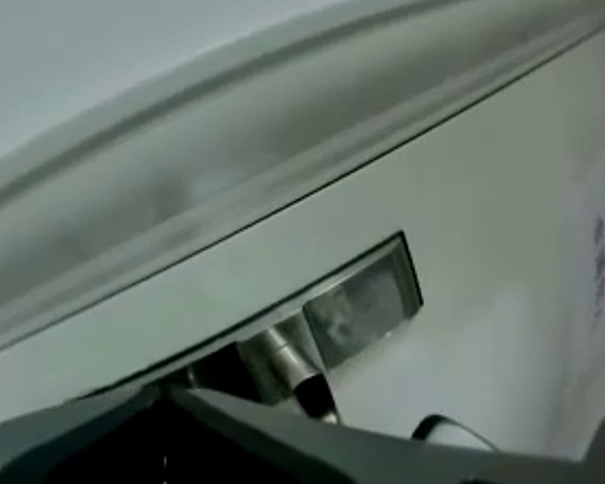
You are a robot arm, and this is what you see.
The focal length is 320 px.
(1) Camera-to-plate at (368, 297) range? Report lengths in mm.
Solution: Around 261 mm.
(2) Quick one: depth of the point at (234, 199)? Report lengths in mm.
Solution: Around 208 mm.
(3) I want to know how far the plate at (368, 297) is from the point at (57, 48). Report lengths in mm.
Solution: Around 275 mm.
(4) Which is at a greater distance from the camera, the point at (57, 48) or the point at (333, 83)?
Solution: The point at (333, 83).
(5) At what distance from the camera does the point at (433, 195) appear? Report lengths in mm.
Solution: Around 292 mm.
